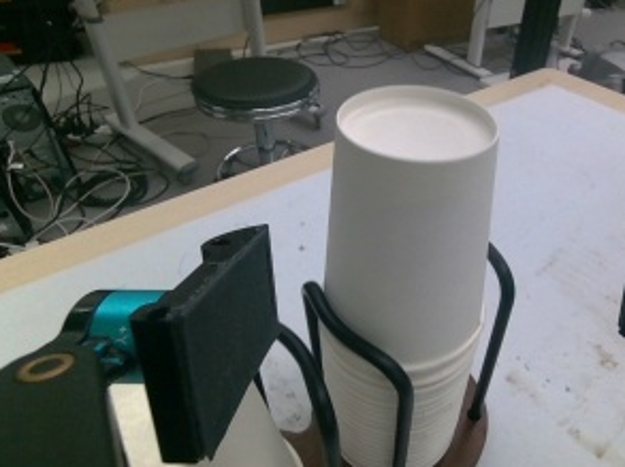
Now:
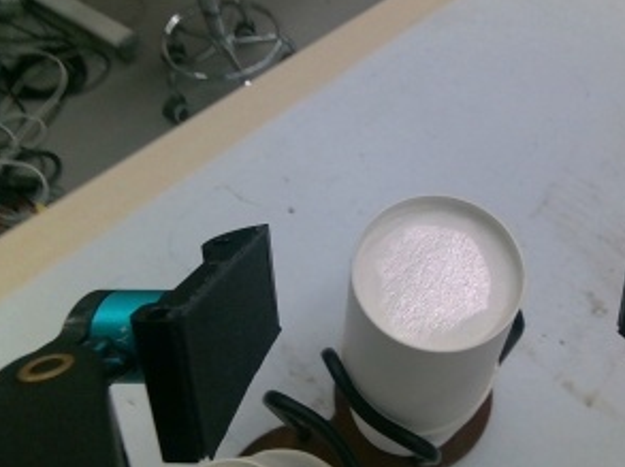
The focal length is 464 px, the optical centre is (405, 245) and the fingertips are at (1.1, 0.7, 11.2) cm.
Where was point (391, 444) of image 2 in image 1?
[368, 462]
